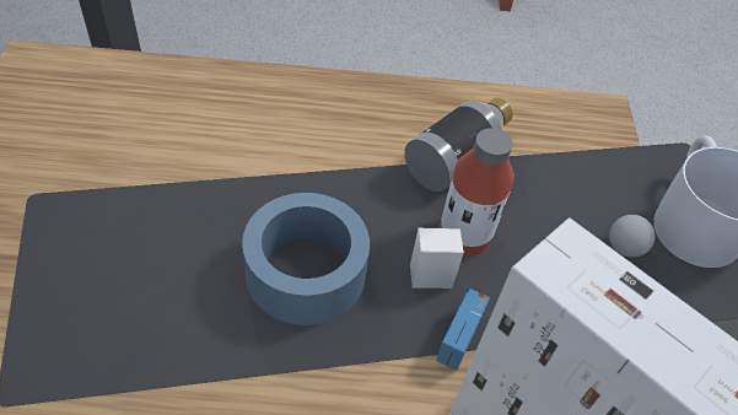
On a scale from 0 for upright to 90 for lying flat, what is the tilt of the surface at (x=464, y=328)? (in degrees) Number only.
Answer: 90
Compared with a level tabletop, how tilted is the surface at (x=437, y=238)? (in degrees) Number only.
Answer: 0
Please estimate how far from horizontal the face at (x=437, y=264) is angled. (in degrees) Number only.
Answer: 90
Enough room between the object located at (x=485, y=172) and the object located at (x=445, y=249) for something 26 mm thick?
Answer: No.
